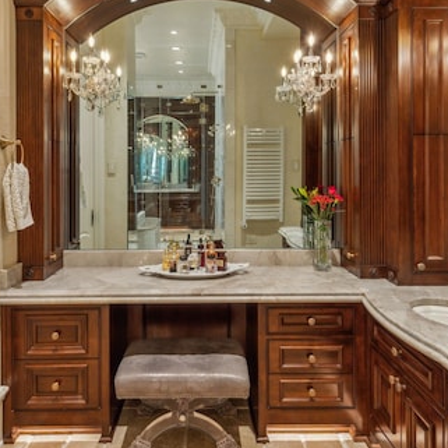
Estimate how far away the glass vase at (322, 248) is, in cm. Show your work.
Edges: (321, 219), (322, 271)
Real size ≈ 33.1 cm
Size in pixels = sqrt((322 - 321)^2 + (271 - 219)^2) = 52 px
Focal length ≈ 470 px
Depth = focal length * real size / size in pixels = 470 * 33.1 / 52 = 299.2 cm
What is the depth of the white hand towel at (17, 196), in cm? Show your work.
Edges: (13, 161), (20, 230)
Real size ≈ 37.5 cm
Size in pixels = sqrt((20 - 13)^2 + (230 - 161)^2) = 69 px
Depth = focal length * real size / size in pixels = 470 * 37.5 / 69 = 255.4 cm
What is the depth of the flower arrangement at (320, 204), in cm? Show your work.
Edges: (294, 199), (343, 197)
Real size ≈ 31.4 cm
Size in pixels = sqrt((343 - 294)^2 + (199 - 197)^2) = 49 px
Depth = focal length * real size / size in pixels = 470 * 31.4 / 49 = 301.2 cm
